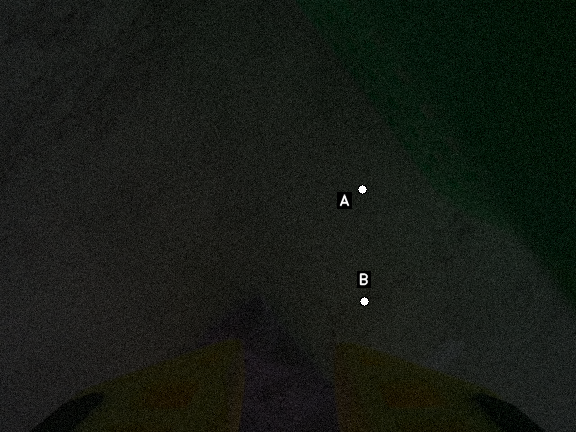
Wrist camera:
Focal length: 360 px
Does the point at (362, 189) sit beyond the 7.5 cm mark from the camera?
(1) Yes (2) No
1
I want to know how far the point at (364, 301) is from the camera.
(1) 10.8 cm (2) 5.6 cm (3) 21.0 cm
1
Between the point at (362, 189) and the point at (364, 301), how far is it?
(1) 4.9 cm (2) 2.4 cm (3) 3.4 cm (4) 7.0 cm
3
